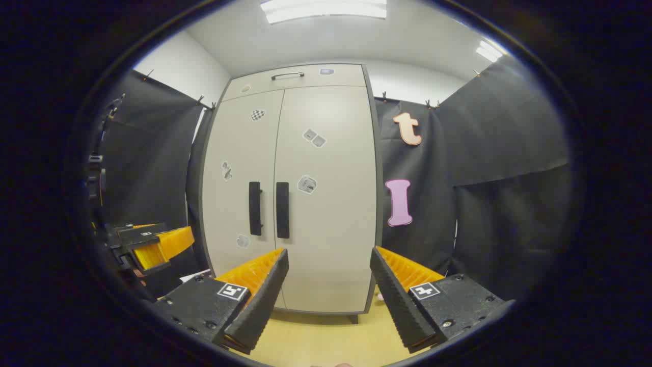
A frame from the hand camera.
### Can you tell how far the spot at pixel (279, 154) is from the camera? Give it in cm.
Around 40.0 centimeters

### Say the depth of the spot at pixel (263, 203). Give it in cm.
Around 39.6 centimeters

### Please report the distance between the lens and the spot at pixel (270, 140). Give it in cm.
Around 40.6 centimeters

### How far away does the spot at pixel (209, 247) sit from the point where this was shot? Give it in cm.
Around 39.1 centimeters

